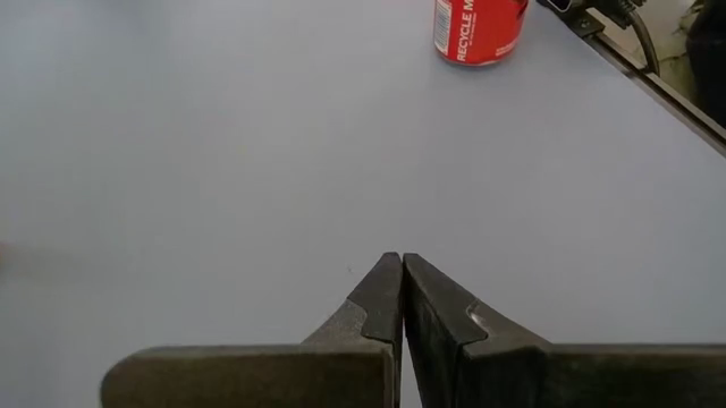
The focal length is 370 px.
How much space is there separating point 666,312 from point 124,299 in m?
0.300

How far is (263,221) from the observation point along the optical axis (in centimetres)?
23.7

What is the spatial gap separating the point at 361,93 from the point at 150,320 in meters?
0.210

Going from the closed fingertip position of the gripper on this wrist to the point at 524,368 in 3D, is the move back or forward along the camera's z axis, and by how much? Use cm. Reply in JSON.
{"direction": "back", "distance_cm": 7.1}

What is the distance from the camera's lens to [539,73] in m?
0.277

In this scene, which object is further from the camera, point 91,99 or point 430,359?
point 91,99

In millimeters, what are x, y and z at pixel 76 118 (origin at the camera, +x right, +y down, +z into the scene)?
(-243, -74, 303)

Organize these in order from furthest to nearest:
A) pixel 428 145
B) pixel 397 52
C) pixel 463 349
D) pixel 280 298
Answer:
pixel 397 52, pixel 428 145, pixel 280 298, pixel 463 349

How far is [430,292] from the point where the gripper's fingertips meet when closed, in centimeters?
3.2

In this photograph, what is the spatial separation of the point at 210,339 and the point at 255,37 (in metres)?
0.263

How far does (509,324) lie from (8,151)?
39.2cm

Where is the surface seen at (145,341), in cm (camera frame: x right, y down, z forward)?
(-12.5, 7.6, 20.5)

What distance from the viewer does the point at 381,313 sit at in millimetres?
69

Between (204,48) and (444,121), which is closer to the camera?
(444,121)

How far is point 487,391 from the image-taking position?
0.048 m

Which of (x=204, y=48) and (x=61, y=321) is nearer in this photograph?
(x=61, y=321)

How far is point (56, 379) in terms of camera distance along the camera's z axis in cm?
20.0

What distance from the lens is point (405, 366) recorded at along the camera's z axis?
0.599ft

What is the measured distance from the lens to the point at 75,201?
26.1 cm

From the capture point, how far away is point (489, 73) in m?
0.282

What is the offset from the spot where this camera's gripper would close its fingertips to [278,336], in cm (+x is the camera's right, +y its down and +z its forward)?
(-5.8, 5.1, 9.0)

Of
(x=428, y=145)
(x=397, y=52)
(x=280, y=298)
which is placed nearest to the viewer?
(x=280, y=298)

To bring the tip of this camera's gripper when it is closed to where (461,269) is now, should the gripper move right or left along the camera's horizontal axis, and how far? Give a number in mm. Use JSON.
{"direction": "right", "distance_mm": 43}

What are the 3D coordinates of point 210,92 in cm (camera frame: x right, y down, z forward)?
(-12.9, -9.5, 30.2)

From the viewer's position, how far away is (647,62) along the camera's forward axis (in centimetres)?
27.0

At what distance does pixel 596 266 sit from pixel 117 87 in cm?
38.8

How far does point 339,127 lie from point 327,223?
0.079 meters
